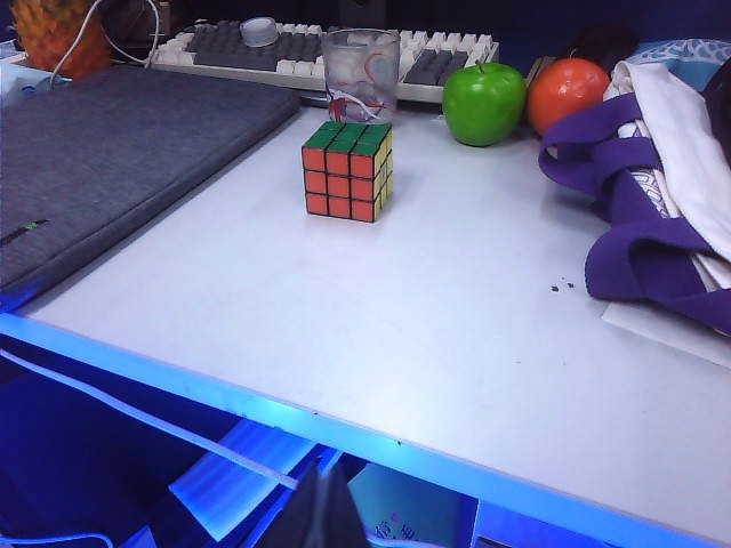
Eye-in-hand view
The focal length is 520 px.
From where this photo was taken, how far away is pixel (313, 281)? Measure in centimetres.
around 35.4 centimetres
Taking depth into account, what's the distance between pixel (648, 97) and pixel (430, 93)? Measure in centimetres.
around 23.4 centimetres
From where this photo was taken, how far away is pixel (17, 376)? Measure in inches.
around 28.3 inches
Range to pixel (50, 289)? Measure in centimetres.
around 34.6 centimetres
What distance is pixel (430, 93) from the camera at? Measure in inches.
around 22.4 inches
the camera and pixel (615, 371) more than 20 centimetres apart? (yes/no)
yes
